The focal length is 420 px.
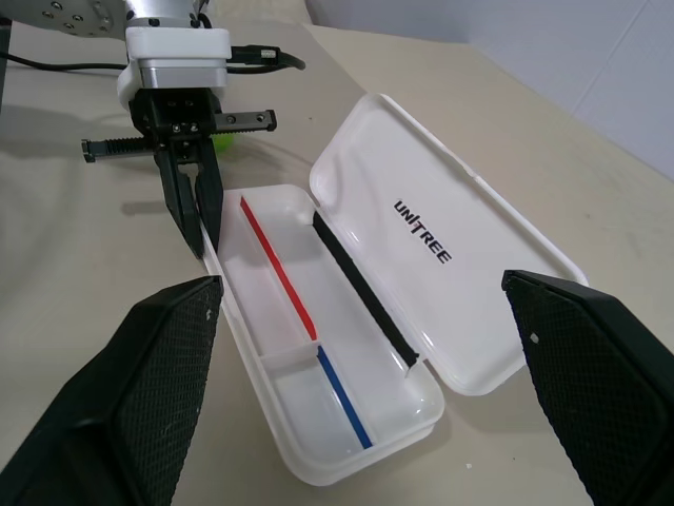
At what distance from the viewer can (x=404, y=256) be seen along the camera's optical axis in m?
0.264

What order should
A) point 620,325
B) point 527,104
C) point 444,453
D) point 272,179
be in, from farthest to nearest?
point 527,104, point 272,179, point 444,453, point 620,325

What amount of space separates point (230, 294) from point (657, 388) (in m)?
0.213

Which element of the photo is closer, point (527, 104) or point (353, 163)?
point (353, 163)

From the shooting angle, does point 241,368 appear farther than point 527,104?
No

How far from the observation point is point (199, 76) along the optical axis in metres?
0.227

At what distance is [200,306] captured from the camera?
0.088 meters

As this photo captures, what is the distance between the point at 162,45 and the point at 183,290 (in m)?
0.175

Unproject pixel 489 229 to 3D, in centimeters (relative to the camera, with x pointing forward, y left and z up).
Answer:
(22.8, -8.7, 1.3)

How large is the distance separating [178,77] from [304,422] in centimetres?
19.4

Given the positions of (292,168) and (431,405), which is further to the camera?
(292,168)

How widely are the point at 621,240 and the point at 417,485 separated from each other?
375mm

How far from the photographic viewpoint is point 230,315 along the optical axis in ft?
0.774

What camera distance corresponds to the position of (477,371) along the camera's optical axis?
0.225 meters

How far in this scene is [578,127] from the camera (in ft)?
2.035

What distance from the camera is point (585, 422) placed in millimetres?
71

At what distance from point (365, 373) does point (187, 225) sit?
5.51 inches

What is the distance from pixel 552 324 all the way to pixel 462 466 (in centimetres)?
16.9

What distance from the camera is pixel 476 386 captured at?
0.735 ft

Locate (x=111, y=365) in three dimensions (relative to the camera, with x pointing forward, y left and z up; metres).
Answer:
(0.062, 0.033, -0.017)

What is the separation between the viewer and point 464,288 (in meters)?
0.235

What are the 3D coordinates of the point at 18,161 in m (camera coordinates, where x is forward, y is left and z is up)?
(0.291, 0.222, 0.064)

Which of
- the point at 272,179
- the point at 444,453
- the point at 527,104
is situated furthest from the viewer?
the point at 527,104
